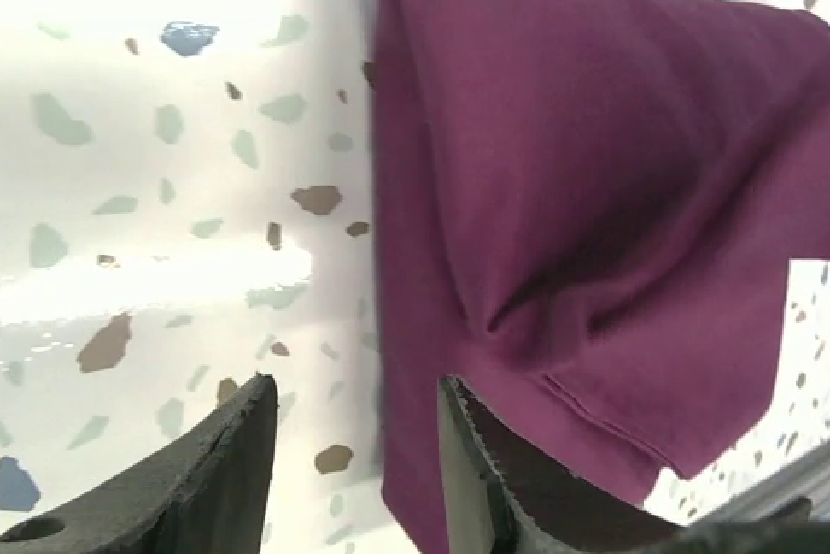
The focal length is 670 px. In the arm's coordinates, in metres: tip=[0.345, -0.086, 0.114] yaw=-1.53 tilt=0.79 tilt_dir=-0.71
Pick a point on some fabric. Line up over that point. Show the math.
Fabric: at (610, 161)
Where the gripper would land: (196, 272)
Offset right in the image ≈ 0.144 m
Offset up in the image ≈ 0.034 m
Image right, in the arm's axes = (cos(yaw), sin(yaw)) = (cos(-1.53), sin(-1.53)) = (0.041, -0.999)
Image up, in the arm's axes = (-sin(yaw), cos(yaw)) = (0.999, 0.041)
Move = offset right × image right + offset up × image up = 0.144 × (0.041, -0.999) + 0.034 × (0.999, 0.041) = (0.040, -0.142) m
Target = tip + move = (0.345, -0.086) + (0.040, -0.142) = (0.385, -0.228) m
Length of the move = √(0.040² + (-0.142)²) = 0.148 m
Already lined up (within 0.02 m)? 0.148 ≥ 0.02, so no
